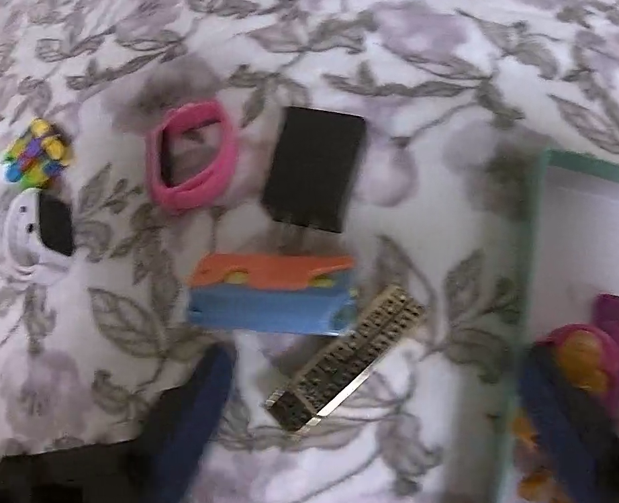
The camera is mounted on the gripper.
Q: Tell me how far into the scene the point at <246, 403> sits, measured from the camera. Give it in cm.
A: Close to 18.3 cm.
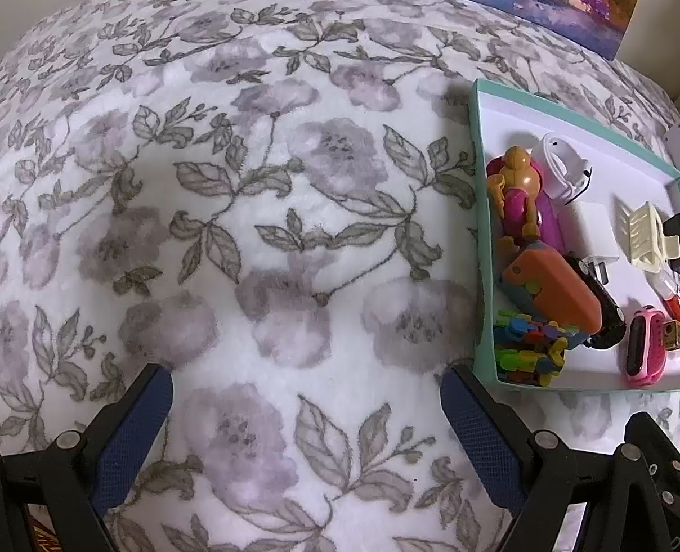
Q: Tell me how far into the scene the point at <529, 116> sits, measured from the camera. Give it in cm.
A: Close to 25.3 cm.
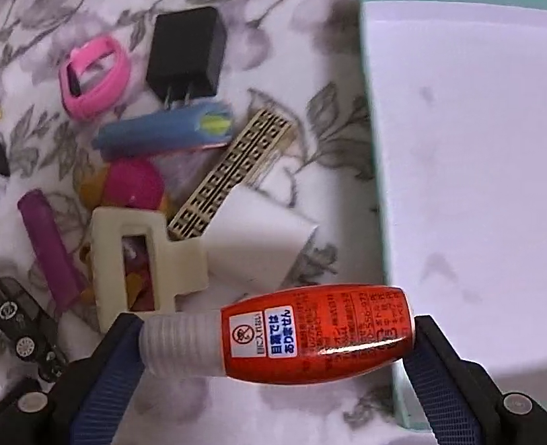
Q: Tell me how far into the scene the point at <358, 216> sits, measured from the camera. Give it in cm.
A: Close to 20.0 cm.
